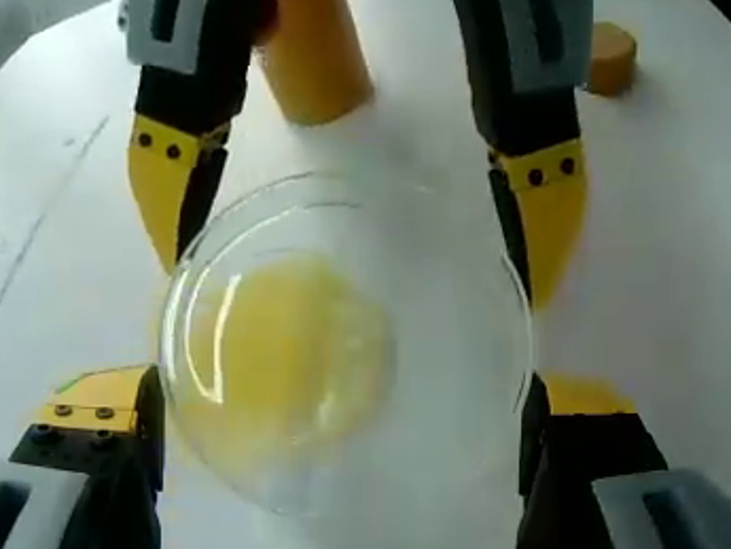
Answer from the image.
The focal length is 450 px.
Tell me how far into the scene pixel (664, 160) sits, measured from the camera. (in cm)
about 19.3 cm
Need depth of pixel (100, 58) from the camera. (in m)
about 0.462 m
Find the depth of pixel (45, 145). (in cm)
about 36.2 cm
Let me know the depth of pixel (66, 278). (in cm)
about 24.6 cm
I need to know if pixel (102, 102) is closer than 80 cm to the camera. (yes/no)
yes
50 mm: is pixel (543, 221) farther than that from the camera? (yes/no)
yes
